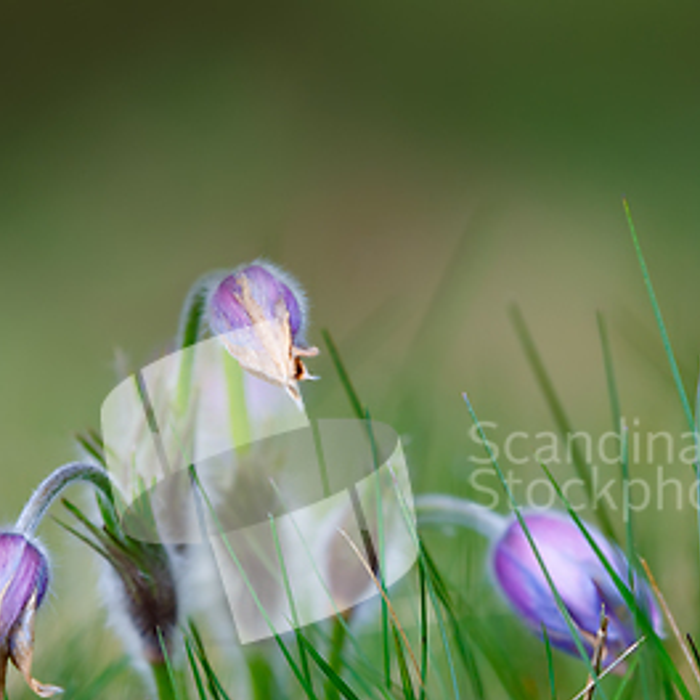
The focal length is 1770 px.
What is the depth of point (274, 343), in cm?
31.2
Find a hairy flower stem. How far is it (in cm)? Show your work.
Location: (57, 491)
Opposite edges: (17, 523), (99, 467)
Apparent size = sqrt((99 - 17)**2 + (523 - 467)**2) = 99 px
Actual size ~ 1.7 cm
Distance = focal length * actual size / apparent size = 1770 * 1.7 / 99 = 30.4 cm
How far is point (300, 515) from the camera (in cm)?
34.8
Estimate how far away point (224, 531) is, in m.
0.34
